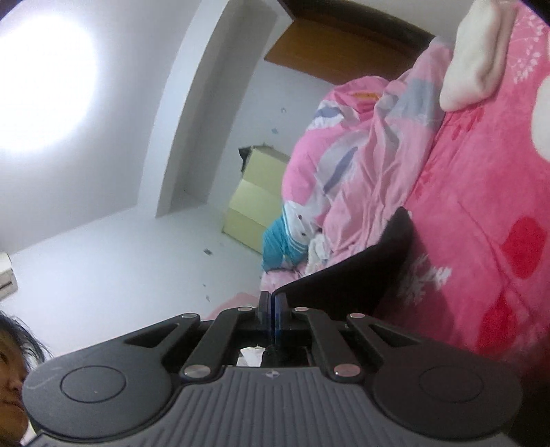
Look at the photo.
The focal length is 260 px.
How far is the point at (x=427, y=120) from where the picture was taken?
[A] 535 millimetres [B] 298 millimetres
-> [A]
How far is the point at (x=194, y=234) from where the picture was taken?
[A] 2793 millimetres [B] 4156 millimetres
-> [A]
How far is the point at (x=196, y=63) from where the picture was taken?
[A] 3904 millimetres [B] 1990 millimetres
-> [B]
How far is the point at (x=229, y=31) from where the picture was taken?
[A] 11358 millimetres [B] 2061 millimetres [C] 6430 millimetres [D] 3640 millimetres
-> [B]
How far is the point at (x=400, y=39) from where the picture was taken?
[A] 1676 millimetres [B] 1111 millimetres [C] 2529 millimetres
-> [A]
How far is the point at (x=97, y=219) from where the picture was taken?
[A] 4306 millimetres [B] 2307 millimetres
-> [B]
